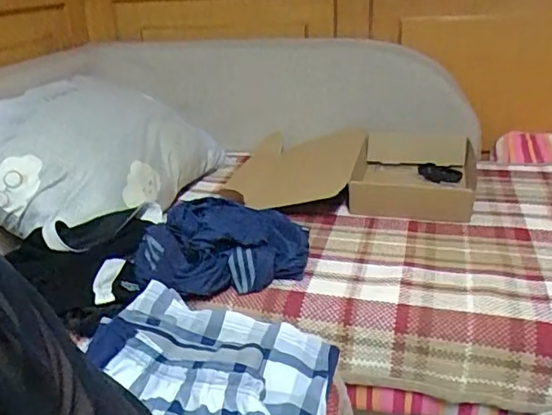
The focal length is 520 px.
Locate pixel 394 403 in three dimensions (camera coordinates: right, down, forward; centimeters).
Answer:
(20.8, 34.4, 90.7)

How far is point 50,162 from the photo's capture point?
1.046 meters

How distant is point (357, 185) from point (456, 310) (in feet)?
1.347

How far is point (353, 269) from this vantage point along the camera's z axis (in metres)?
1.002

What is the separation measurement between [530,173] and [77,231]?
1097 mm

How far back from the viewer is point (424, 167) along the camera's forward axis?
4.597ft

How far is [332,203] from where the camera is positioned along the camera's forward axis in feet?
3.755

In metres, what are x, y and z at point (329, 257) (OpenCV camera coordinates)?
(0.107, 0.101, 1.037)

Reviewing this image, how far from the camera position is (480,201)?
120.2 cm

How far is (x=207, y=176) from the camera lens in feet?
4.788

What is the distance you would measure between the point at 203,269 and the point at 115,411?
629 millimetres

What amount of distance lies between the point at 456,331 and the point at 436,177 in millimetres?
631

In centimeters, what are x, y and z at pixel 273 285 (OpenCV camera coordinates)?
(-0.5, 14.1, 93.7)

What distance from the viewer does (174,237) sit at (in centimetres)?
95.8

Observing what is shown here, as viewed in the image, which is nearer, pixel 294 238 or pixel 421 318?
pixel 421 318

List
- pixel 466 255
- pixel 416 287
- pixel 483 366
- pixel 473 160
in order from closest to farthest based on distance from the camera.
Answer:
pixel 483 366 < pixel 416 287 < pixel 466 255 < pixel 473 160

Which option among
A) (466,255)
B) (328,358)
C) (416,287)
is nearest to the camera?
(328,358)

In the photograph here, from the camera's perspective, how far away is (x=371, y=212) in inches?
49.65

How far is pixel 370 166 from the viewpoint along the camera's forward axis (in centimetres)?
150.5

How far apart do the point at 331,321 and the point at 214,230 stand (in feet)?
0.841

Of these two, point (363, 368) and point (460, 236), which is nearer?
point (363, 368)

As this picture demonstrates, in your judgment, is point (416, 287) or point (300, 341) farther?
point (416, 287)

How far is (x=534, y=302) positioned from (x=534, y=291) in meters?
0.034
